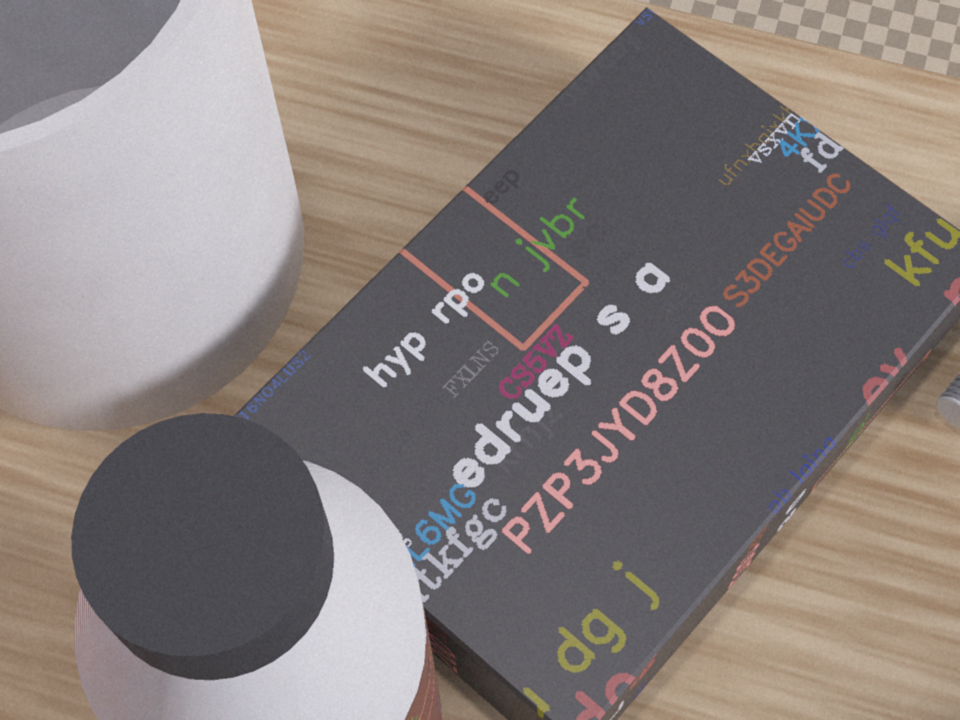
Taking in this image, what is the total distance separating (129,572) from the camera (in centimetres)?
19.5

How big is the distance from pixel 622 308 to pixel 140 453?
14.1 centimetres

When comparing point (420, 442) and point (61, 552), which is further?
point (61, 552)

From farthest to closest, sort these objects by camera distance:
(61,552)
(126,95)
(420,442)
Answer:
(61,552), (420,442), (126,95)

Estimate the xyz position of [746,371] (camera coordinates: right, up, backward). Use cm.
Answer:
(5.1, -0.2, -31.6)

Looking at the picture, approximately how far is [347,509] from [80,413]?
128mm

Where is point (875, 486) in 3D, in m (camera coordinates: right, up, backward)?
(0.081, -0.026, -0.340)

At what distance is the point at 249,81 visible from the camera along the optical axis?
0.952ft

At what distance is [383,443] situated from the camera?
31.2cm

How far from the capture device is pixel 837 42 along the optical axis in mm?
1336

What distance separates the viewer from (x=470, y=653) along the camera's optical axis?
0.297m

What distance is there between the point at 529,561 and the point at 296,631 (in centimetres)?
10.6

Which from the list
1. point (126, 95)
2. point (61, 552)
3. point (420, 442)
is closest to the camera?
point (126, 95)

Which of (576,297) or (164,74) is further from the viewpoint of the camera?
(576,297)

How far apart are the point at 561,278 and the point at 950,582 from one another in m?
0.099

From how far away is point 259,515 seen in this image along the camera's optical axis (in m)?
0.198

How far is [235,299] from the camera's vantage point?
32.6cm

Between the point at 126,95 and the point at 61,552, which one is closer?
the point at 126,95

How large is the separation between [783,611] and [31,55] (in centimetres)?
19.7

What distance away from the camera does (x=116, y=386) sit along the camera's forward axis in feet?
1.076

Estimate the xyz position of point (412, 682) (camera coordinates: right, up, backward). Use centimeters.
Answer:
(-1.0, -4.6, -23.6)

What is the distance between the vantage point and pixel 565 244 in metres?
0.328

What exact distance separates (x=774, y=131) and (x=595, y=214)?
0.041 metres
